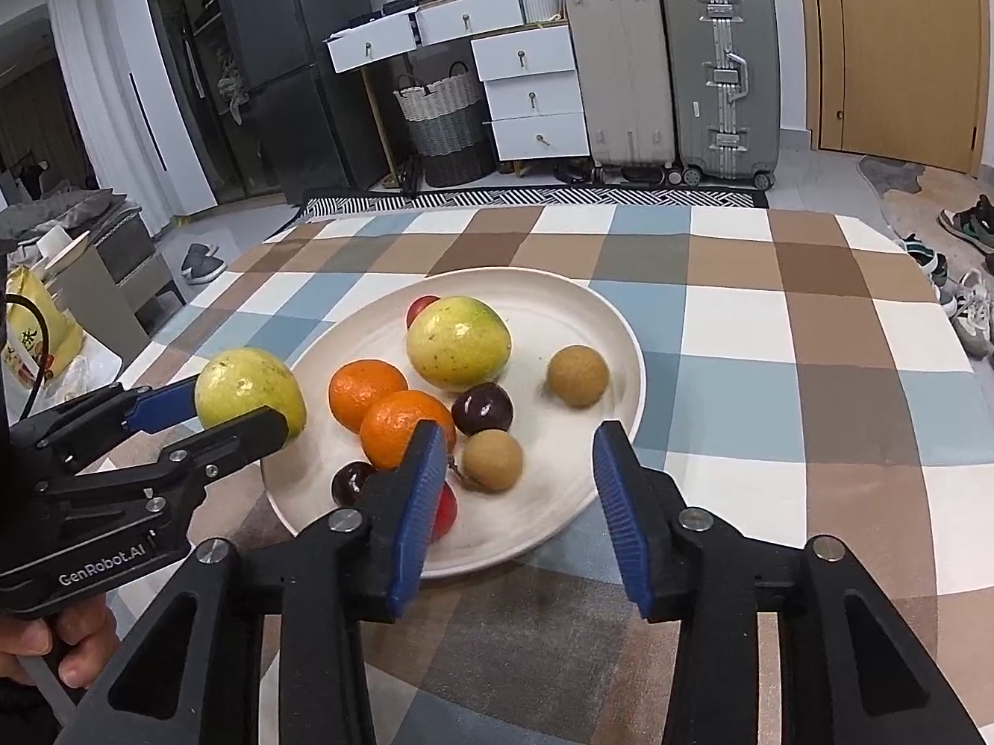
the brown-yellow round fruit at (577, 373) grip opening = 3.1 cm.
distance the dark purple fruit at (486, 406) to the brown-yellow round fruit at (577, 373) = 4.6 cm.
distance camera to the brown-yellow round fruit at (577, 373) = 21.9 cm.
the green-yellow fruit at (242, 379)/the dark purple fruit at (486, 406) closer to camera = The green-yellow fruit.
